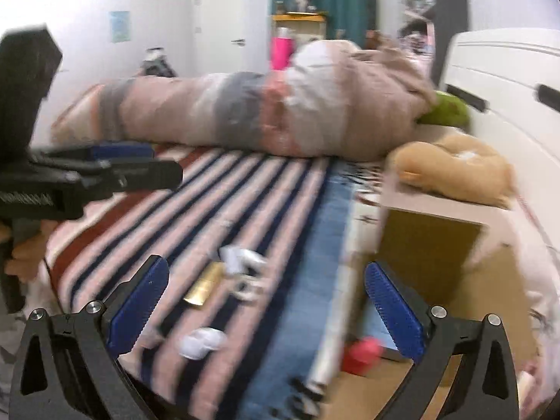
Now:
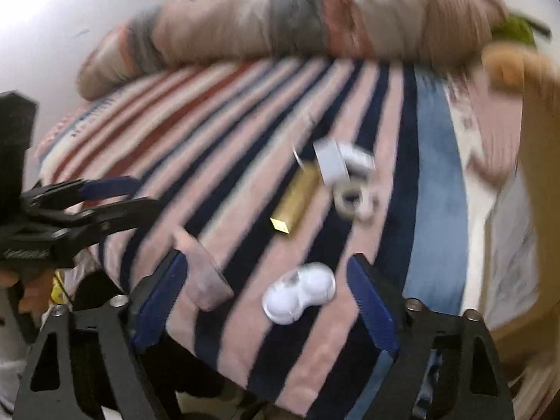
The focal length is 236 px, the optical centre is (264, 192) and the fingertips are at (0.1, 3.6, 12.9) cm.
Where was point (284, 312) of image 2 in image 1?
[194, 353]
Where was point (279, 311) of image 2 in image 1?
[191, 353]
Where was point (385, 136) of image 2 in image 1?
[283, 238]
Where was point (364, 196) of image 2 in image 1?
[251, 286]
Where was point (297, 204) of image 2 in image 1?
[207, 287]
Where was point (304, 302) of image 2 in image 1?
[207, 348]
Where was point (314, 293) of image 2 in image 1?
[211, 344]
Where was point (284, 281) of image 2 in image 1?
[193, 335]
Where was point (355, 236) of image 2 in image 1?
[242, 312]
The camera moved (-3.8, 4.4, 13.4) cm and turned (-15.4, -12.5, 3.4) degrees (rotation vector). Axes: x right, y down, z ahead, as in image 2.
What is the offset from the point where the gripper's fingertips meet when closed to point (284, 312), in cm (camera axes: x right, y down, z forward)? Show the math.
Same point in image 1: (194, 353)
Lens distortion: too large to triangulate
Estimated depth ≈ 16.1 cm
Right of the camera ≈ 1.6 cm
Down from the camera ≈ 9.1 cm
Offset = (right, down, depth) - fingertips = (1.6, 9.1, 16.1) - (0.1, 3.6, 12.9) = (1.5, 5.5, 3.2) cm
Between the fingers? no
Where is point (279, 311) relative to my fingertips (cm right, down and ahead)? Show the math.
Same point in image 1: (191, 353)
Lens distortion: too large to triangulate
Estimated depth ≈ 16.2 cm
Right of the camera ≈ 1.2 cm
Down from the camera ≈ 9.1 cm
Offset = (right, down, depth) - fingertips = (1.2, 9.1, 16.2) - (0.1, 3.6, 12.9) = (1.1, 5.5, 3.3) cm
Between the fingers? no
